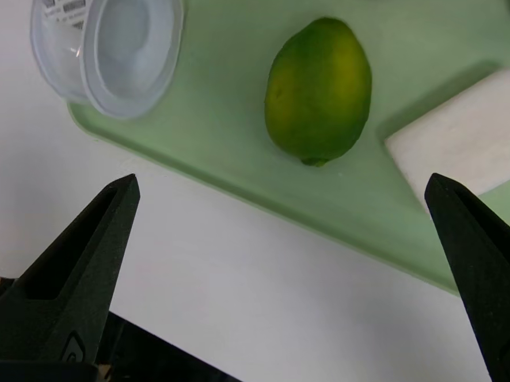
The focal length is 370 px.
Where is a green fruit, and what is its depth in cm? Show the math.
Position in the image: (318, 91)
Endpoints: (268, 83), (369, 100)
Size in the image = √((369 − 268)² + (100 − 83)²) = 102 px
Real size ≈ 6.0 cm
Distance from the camera = focal length × real size ÷ size in the image = 370 × 6.0 ÷ 102 = 21.8 cm
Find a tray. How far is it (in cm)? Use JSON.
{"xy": [438, 37], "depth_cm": 24.3}
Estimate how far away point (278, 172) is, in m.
0.278
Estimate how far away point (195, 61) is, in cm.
28.5
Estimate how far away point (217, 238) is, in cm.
29.7
